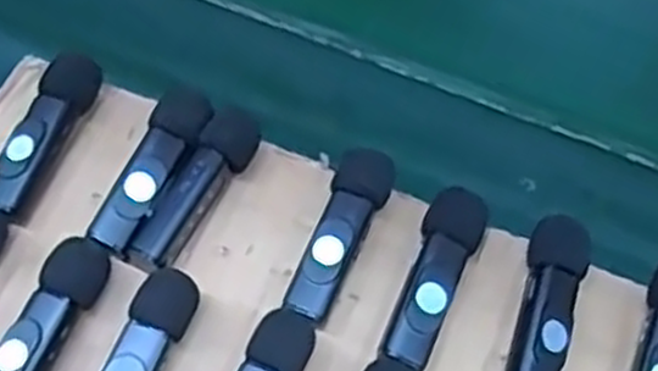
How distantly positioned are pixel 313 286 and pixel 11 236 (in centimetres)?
10.3

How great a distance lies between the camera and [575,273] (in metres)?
0.306

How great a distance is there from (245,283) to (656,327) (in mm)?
133

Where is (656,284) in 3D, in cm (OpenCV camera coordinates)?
(10.7, 3.3, 30.6)

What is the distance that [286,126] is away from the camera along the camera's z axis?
351mm

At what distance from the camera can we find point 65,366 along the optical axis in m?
0.294

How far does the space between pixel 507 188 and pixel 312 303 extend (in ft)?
0.340

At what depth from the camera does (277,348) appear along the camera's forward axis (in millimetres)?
286

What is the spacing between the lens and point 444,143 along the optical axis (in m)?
0.367

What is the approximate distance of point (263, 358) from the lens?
28.5cm

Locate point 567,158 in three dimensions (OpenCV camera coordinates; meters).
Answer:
(0.095, -0.011, 0.374)

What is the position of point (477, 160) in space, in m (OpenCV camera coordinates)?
(0.058, -0.010, 0.365)

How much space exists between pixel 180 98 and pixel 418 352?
0.392 ft

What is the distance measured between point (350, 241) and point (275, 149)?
0.052 meters

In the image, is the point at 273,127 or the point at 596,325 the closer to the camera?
the point at 596,325

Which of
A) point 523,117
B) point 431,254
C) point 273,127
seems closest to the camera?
point 431,254

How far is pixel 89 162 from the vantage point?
329 mm

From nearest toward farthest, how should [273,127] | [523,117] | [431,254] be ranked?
1. [431,254]
2. [273,127]
3. [523,117]

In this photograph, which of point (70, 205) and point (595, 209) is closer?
point (70, 205)

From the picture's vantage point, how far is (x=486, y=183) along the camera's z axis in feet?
1.178

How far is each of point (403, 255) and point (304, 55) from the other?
116 millimetres

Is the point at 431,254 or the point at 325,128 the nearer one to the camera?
the point at 431,254

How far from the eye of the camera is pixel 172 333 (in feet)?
0.952
